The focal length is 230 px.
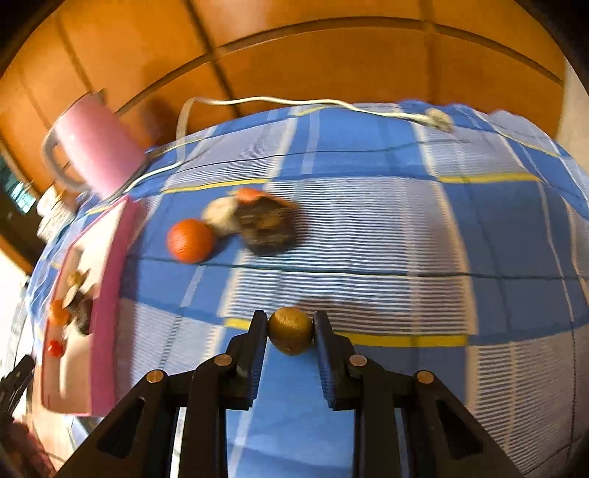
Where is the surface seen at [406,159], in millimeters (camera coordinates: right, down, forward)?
(124, -103, 202)

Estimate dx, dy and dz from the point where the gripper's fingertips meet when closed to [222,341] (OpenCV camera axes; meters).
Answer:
(-0.048, 0.022, 0.015)

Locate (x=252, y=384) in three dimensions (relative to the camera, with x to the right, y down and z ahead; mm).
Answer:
(-13, 45, 69)

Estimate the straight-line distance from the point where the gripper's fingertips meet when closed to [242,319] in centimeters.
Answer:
4.1

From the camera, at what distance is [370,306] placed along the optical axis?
0.135m

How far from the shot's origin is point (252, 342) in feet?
0.289

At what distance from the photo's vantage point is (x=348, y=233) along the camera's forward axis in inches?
6.76

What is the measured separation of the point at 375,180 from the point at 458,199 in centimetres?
8.3

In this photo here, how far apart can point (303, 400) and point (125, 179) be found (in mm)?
472

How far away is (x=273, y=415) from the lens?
108mm

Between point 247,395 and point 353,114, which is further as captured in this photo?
point 353,114

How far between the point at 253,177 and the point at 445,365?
0.829 ft

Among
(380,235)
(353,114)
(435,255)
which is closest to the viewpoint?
(435,255)

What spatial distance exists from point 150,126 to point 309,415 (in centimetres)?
62.9

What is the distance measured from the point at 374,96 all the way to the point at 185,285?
41.3 cm

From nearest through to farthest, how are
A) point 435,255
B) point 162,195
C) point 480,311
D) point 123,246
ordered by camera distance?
1. point 480,311
2. point 435,255
3. point 123,246
4. point 162,195

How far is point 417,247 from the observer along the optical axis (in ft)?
0.487

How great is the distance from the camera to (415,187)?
0.181 metres

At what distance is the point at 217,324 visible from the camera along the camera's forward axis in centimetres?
15.3

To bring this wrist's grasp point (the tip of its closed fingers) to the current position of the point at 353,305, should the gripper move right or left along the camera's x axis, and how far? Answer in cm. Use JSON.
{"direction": "right", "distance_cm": 3.9}

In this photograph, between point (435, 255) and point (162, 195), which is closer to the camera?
point (435, 255)

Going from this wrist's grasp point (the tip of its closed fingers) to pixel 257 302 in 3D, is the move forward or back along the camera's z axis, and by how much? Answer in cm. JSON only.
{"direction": "forward", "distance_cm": 2.7}

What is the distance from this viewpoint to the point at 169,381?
0.065 meters

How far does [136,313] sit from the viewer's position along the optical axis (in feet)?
0.575

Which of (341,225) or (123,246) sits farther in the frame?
(123,246)

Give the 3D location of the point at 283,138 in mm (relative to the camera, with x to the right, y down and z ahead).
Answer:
(-9, -164, 284)

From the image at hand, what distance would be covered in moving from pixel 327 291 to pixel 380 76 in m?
0.377
